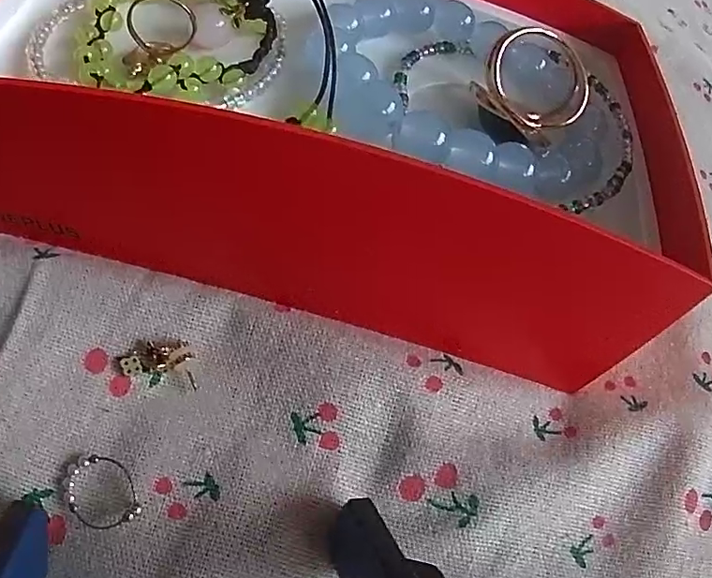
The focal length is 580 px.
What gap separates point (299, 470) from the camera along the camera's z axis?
0.392 feet

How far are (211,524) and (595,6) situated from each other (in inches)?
6.64

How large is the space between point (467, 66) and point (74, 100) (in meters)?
0.099

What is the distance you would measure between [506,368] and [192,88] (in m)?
0.097

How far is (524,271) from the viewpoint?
0.349 ft

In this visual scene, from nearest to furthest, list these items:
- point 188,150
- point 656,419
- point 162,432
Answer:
point 188,150, point 162,432, point 656,419

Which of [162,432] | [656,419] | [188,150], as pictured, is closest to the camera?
[188,150]

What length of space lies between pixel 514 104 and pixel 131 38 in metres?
0.096

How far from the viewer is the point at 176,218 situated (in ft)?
0.375

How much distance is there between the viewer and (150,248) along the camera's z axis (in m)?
0.126

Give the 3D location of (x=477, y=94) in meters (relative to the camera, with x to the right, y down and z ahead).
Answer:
(0.031, -0.046, 0.131)

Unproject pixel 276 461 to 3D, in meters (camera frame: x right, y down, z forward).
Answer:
(-0.016, 0.037, 0.119)

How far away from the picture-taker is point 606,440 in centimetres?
13.4

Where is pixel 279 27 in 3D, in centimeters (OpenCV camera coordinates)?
(-1.5, -6.4, 13.0)

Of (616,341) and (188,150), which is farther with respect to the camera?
(616,341)

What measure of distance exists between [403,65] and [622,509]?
0.121 m

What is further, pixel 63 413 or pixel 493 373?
pixel 493 373

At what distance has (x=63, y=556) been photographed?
3.85 inches

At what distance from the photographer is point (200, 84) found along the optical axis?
0.116 meters

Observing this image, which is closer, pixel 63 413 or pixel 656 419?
pixel 63 413

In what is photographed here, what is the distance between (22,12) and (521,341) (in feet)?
0.496

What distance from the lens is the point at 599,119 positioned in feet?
0.440

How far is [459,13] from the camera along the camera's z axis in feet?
0.466
